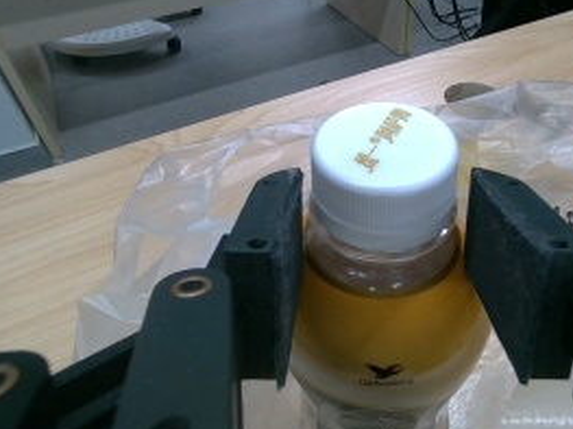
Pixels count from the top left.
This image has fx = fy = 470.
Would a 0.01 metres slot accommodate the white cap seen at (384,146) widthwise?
No
